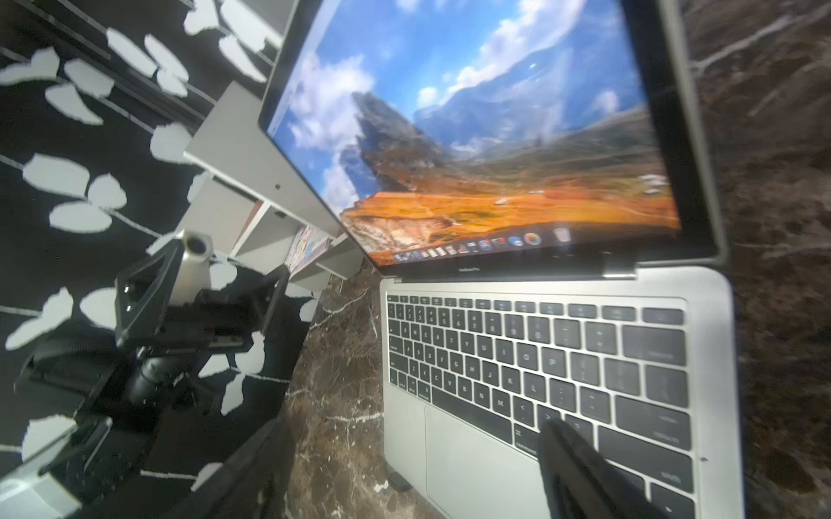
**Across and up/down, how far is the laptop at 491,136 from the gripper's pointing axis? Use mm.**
It's 41 mm to the right and 77 mm up.

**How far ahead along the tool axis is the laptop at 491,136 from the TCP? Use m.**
0.106 m from the fingertips.

